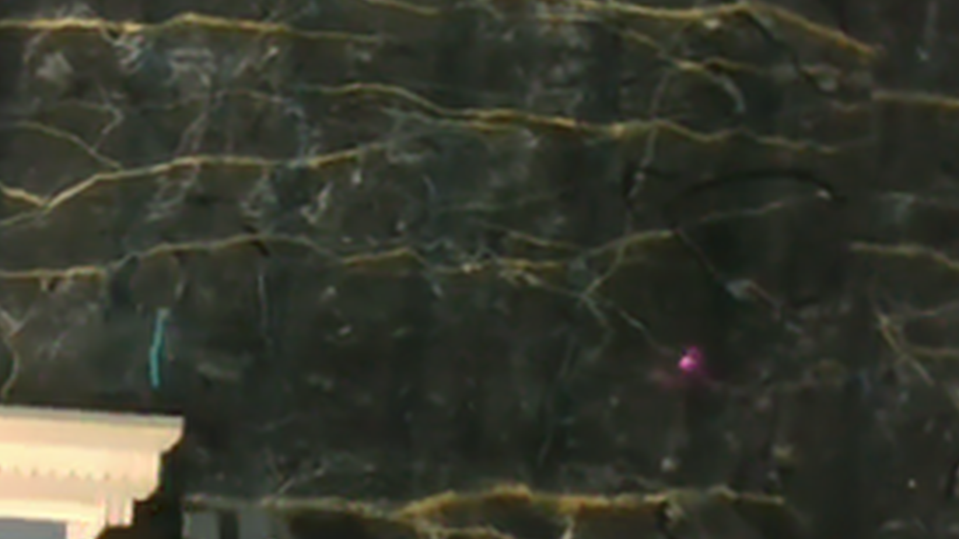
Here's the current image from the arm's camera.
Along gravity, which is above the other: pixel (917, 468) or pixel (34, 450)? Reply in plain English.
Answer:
Pixel (34, 450) is higher.
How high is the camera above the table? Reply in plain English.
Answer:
The camera is at 0.428 m.
